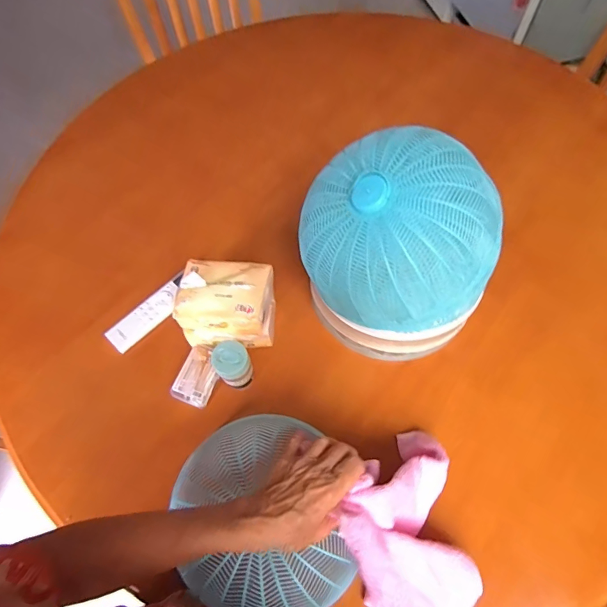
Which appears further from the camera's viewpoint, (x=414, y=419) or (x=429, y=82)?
(x=429, y=82)

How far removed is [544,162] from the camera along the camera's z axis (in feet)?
2.453

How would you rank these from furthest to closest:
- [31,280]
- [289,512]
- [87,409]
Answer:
1. [31,280]
2. [87,409]
3. [289,512]

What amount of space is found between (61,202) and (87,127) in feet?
0.620

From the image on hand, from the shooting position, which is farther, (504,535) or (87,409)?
(87,409)

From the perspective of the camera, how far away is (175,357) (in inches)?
23.90

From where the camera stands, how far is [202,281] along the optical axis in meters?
0.558

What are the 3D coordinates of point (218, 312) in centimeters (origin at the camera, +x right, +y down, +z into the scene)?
(-11.4, 1.5, 53.9)

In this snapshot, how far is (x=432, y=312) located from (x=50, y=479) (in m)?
0.551

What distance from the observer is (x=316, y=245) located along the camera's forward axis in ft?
1.582

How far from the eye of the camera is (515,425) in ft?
1.777

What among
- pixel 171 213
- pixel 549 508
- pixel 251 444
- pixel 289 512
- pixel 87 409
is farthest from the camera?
pixel 171 213

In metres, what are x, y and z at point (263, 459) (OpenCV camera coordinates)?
(-0.044, 0.174, 0.430)

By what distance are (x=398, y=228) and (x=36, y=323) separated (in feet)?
1.803

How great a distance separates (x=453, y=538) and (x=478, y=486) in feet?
0.246

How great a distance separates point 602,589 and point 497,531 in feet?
0.417

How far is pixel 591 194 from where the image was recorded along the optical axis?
717 millimetres

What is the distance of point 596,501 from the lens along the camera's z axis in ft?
1.637

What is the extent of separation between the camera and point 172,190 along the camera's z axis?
792mm

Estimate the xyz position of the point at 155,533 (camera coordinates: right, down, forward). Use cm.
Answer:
(-12.6, 19.6, 32.4)

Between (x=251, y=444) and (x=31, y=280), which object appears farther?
(x=31, y=280)

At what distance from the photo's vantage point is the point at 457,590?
426mm

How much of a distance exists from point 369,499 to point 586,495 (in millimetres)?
332
